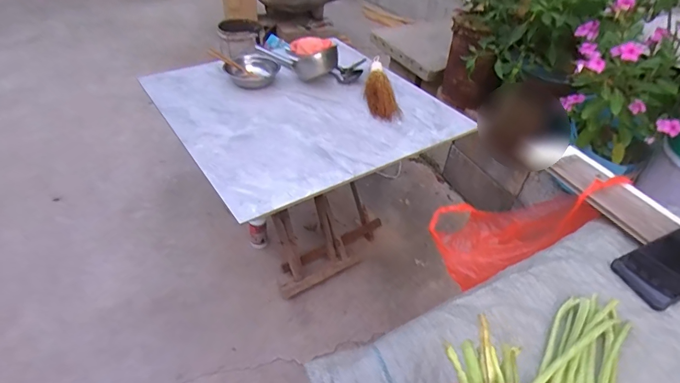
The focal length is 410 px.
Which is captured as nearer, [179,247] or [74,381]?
[74,381]

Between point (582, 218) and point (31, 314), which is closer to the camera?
point (582, 218)

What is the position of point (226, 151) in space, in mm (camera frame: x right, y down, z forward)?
(-293, -102, 1072)

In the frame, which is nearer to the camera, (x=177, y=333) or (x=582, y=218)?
(x=582, y=218)

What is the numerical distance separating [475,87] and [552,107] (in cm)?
30.0

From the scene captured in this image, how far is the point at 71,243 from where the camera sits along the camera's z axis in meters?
1.412

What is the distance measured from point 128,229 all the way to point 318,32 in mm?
1801

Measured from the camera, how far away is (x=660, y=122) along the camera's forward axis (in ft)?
3.278

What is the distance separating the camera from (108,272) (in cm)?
132.3

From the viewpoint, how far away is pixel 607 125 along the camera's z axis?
1.124m

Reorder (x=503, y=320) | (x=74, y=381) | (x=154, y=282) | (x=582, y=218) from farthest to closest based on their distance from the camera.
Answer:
1. (x=154, y=282)
2. (x=74, y=381)
3. (x=582, y=218)
4. (x=503, y=320)

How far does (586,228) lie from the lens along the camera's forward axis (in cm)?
64.9

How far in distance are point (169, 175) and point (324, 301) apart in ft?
2.866

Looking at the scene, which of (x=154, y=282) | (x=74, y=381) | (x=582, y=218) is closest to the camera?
(x=582, y=218)

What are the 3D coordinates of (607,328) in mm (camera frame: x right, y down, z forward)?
(311, 159, 482)

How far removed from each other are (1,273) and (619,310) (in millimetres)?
1557

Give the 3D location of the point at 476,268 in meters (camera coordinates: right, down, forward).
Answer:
(0.261, 0.147, 0.791)

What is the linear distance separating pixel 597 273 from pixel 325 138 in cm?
75.2

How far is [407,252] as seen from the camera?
1.541 metres

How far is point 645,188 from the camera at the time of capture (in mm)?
1149

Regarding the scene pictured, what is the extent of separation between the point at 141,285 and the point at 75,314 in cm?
19.1

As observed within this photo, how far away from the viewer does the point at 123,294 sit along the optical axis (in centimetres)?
130.0

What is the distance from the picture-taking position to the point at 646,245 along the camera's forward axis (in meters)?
0.581
